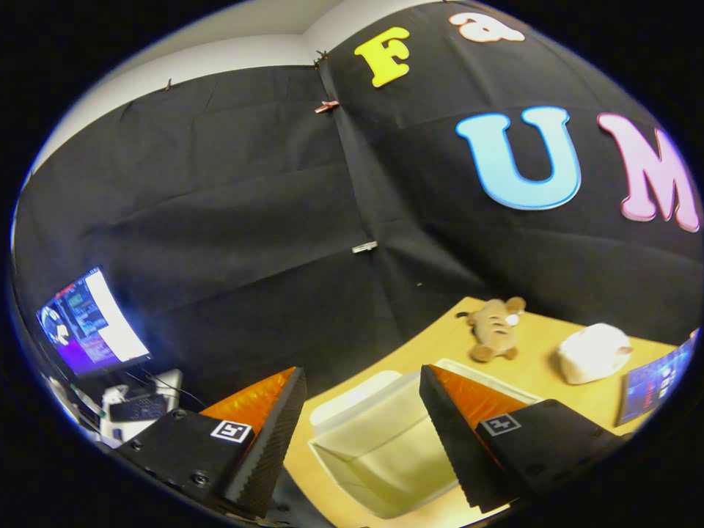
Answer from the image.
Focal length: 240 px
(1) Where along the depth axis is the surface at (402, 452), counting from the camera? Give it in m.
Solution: 0.295 m
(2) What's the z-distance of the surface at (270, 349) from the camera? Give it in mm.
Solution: 813 mm
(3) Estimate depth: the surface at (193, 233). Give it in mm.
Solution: 681 mm
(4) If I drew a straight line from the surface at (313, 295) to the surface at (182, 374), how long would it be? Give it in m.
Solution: 0.652 m
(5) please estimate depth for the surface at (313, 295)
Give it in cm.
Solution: 88.9 cm
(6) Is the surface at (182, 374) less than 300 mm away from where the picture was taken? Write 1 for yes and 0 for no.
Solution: 0
